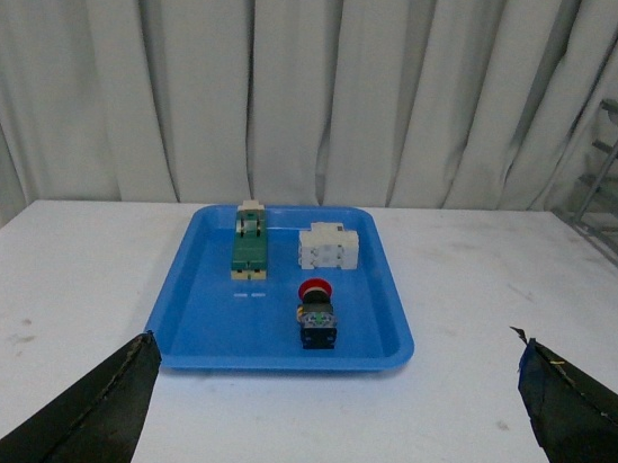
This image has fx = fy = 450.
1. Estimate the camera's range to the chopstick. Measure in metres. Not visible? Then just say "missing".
missing
2. Point to a white rectangular block. Not visible? Then just say "missing".
x=327, y=248
3. What's the camera depth reading for the blue tray at pixel x=198, y=321 in metres? Not visible? Then just say "missing".
0.488 meters
4. Locate a button and estimate the distance from the camera (metres). Not visible? Then just say "missing".
x=318, y=314, 0.460 meters
5. Locate the tape with one point. Not visible? Then just say "missing".
missing
6. What's the depth of the green-and-cream switch block in this frame in metres? Not visible? Then just say "missing".
0.589 meters
